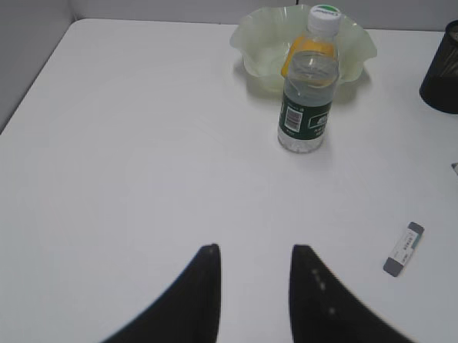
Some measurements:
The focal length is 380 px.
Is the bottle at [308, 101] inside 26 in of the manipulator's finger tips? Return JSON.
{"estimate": true}
